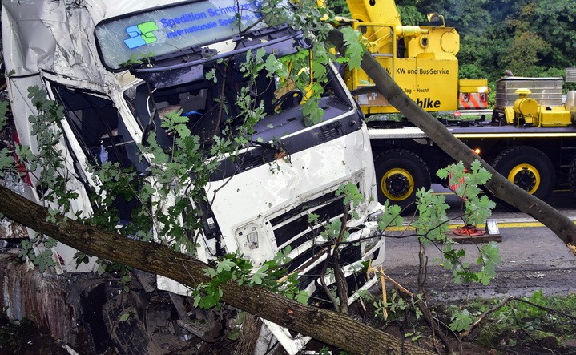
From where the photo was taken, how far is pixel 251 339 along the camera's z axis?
4759 mm

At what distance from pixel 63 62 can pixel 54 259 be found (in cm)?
154

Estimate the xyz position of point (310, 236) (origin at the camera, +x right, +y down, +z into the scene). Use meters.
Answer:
(0.17, 0.43, 5.07)

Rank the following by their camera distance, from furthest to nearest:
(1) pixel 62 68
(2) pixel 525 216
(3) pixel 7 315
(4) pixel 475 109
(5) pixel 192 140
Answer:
(4) pixel 475 109 > (2) pixel 525 216 > (3) pixel 7 315 > (1) pixel 62 68 > (5) pixel 192 140

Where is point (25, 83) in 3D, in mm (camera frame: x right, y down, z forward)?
(-1977, -705, 5390)

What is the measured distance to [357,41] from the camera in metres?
4.68

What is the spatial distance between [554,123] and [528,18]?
42.4 feet

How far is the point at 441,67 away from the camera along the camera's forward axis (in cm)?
1046

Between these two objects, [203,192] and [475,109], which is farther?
[475,109]

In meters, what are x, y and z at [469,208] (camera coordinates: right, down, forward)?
(1.20, 0.21, 4.51)

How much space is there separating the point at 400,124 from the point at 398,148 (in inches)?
19.6

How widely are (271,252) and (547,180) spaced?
6640 mm

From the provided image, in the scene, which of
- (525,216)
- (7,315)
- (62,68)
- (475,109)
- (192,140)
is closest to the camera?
(192,140)

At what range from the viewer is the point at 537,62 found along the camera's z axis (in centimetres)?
2212

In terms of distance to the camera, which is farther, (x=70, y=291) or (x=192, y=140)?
(x=70, y=291)

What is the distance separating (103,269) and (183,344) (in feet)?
2.69

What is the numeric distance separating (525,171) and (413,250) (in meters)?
2.85

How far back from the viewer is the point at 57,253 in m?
5.66

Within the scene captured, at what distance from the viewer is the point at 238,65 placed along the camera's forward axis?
5211 mm

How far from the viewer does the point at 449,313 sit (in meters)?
5.82

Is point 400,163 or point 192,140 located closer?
point 192,140

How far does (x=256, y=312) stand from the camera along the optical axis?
174 inches

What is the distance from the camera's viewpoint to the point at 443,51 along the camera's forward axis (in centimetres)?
1060
